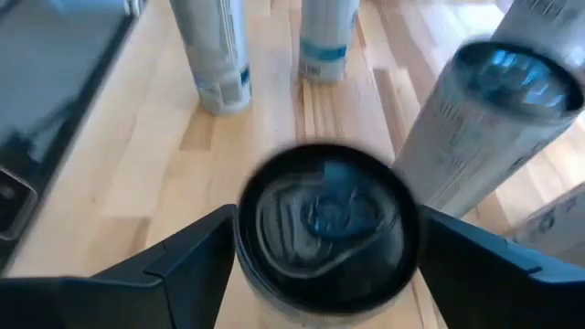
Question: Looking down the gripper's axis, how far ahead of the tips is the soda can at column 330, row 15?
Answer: 21.9 centimetres

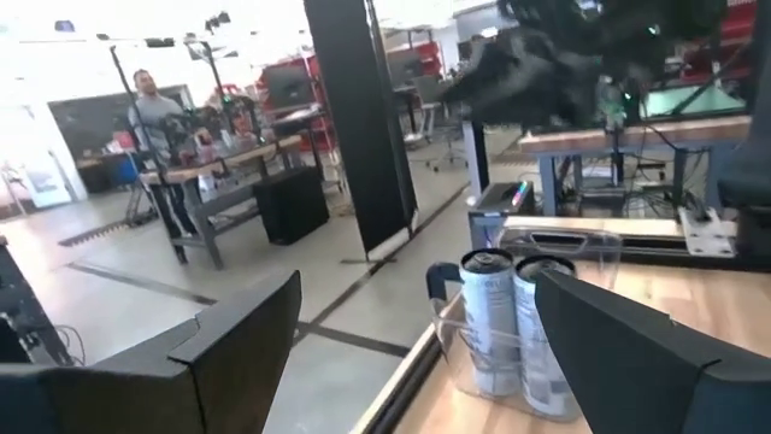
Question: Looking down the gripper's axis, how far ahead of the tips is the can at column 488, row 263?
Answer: 25.8 centimetres

